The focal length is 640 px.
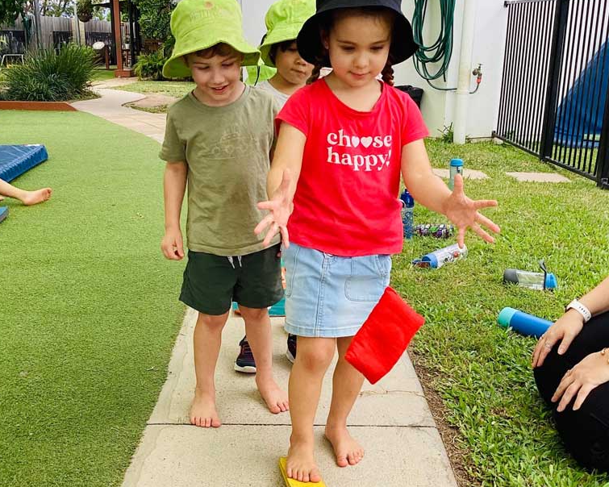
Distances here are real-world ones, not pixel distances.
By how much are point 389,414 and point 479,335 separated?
0.79m

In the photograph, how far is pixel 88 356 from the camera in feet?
9.09

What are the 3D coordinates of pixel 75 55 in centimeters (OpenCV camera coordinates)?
(-489, -402, 1375)

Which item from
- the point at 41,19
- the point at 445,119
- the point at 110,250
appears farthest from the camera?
the point at 41,19

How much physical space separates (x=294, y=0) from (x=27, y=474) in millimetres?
2094

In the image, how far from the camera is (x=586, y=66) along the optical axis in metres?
7.20

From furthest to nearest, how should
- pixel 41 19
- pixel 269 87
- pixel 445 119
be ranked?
pixel 41 19 > pixel 445 119 > pixel 269 87

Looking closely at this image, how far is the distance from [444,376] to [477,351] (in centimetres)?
28

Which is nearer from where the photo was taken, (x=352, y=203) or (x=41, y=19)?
(x=352, y=203)

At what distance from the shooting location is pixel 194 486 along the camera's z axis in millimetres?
2006

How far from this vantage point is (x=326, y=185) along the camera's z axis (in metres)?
1.88

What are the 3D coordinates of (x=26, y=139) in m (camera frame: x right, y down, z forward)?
(-3.72, -1.39, 8.58)

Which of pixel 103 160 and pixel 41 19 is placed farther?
pixel 41 19

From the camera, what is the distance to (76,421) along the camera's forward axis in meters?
2.29

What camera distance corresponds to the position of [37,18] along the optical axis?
25213mm

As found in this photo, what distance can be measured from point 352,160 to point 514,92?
6.93m

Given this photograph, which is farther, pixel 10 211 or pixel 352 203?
pixel 10 211

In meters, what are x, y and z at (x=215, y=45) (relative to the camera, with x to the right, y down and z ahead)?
(-0.29, -0.65, 2.11)

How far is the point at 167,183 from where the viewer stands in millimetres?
2275

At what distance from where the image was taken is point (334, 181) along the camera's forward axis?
187 cm

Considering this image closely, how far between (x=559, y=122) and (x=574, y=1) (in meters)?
1.33

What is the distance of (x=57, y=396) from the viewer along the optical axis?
2.46m

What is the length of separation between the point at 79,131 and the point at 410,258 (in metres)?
6.88
